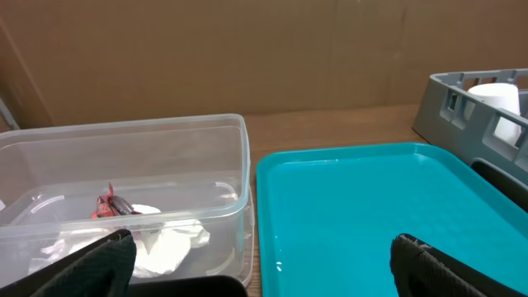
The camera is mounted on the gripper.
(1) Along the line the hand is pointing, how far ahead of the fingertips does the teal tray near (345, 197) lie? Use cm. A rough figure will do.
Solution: 22cm
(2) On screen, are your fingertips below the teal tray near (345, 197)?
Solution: yes
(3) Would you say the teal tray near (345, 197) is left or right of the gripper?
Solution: right
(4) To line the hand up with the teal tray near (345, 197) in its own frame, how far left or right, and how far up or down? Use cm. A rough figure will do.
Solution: right by 11cm, down by 14cm
